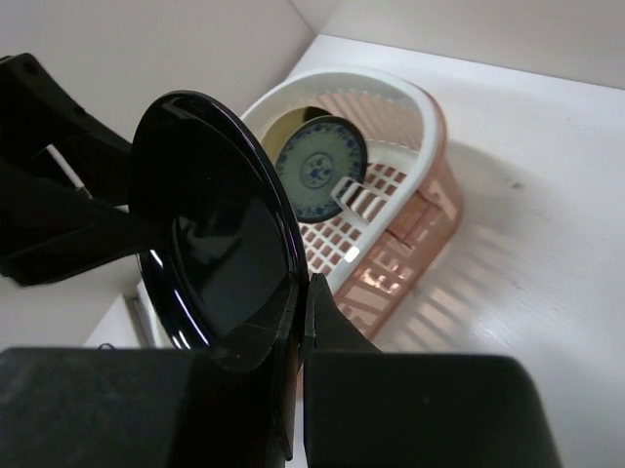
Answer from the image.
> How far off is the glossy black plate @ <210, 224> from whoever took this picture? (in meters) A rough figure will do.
Maybe 0.19 meters.
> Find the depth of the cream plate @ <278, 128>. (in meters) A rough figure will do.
0.51 meters or so.
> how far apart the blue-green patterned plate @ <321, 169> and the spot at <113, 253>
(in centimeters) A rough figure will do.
They're about 35 centimeters apart.
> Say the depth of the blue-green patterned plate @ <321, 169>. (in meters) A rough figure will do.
The camera is 0.53 meters from the blue-green patterned plate @ <321, 169>.
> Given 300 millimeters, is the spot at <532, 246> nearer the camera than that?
no
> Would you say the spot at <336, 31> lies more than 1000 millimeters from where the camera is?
no
